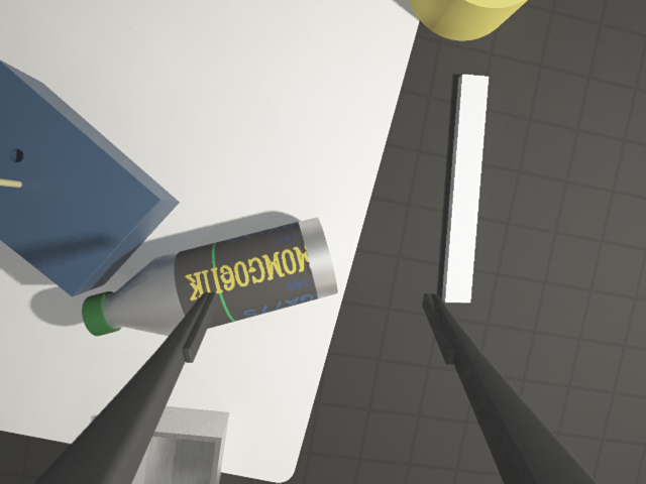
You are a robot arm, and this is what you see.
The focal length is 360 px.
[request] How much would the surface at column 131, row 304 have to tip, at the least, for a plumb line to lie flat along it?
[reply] 61 degrees
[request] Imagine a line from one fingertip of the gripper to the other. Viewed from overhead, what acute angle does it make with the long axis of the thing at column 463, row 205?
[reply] 88 degrees
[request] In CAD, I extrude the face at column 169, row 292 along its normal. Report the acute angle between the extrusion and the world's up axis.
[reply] 12 degrees
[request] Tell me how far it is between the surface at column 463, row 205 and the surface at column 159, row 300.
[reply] 24.7 centimetres
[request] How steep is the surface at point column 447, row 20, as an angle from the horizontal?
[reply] 90 degrees
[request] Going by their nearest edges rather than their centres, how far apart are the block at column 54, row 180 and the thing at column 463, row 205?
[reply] 22.5 centimetres
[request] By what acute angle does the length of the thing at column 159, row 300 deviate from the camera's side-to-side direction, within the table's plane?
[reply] 14 degrees
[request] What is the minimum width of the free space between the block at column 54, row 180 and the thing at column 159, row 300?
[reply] 0.5 centimetres
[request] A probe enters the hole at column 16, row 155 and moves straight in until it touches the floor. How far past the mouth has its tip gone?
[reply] 1.1 centimetres
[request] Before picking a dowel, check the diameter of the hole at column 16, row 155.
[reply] 0.9 centimetres
